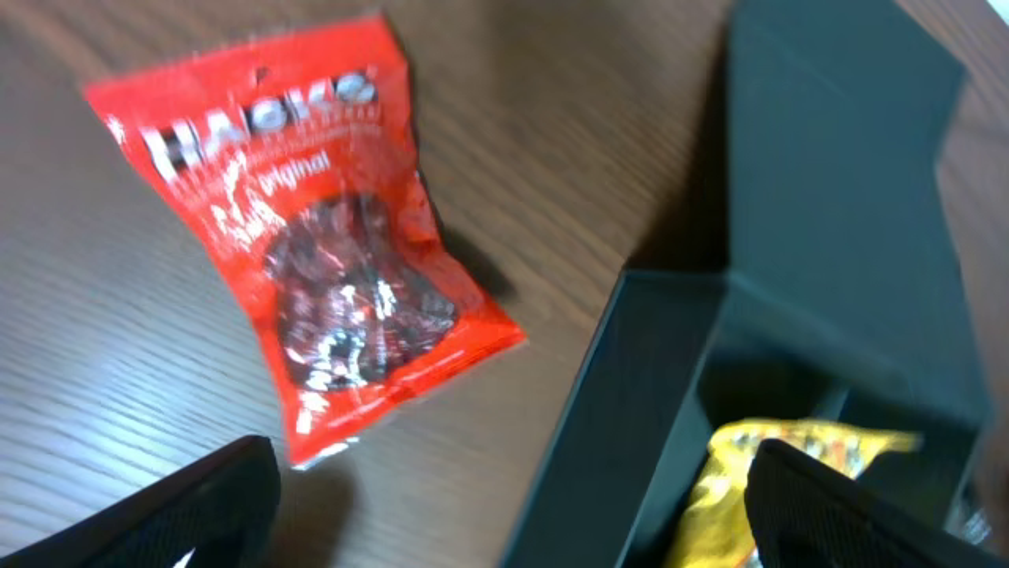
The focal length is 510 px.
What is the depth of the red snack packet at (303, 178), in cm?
20.1
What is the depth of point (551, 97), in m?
0.261
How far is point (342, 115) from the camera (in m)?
0.204
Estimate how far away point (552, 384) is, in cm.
27.5
